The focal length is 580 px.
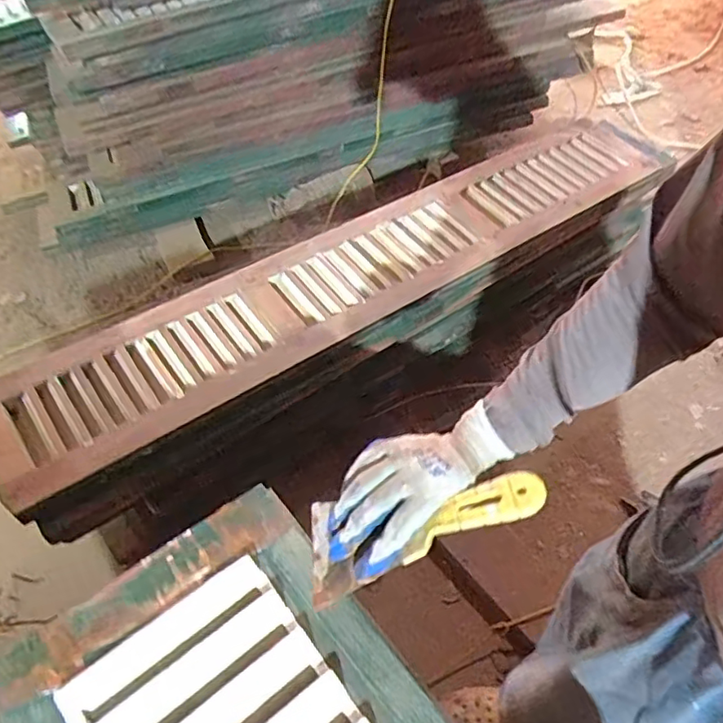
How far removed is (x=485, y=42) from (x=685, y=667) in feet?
6.97

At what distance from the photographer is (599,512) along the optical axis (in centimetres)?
131.8

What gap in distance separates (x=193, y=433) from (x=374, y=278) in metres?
0.48

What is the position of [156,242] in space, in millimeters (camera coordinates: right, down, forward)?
(-650, -374, 1920)

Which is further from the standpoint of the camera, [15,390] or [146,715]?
[15,390]

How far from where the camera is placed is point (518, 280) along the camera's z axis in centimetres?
154.9

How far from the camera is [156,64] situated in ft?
5.25

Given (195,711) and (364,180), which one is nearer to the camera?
(195,711)

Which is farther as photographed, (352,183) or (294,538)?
(352,183)

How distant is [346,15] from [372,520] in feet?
5.60

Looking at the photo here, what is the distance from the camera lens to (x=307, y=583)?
49.7cm

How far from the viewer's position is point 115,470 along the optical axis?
3.163 feet

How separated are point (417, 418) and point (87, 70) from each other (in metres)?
1.21

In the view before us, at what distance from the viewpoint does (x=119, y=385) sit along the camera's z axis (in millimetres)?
1058

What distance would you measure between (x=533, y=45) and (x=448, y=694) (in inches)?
82.78

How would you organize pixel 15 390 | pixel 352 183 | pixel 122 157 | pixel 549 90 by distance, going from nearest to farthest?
pixel 15 390, pixel 122 157, pixel 352 183, pixel 549 90

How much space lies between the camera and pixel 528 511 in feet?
1.43

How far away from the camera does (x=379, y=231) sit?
1.28m

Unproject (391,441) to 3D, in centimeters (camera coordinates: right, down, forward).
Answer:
(2.7, 7.0, 50.2)

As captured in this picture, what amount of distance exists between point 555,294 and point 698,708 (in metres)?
1.39

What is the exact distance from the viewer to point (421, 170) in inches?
85.89

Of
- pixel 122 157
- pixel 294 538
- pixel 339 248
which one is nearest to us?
pixel 294 538

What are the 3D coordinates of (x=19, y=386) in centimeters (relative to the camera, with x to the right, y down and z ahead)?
(-58.8, 4.6, 103.6)
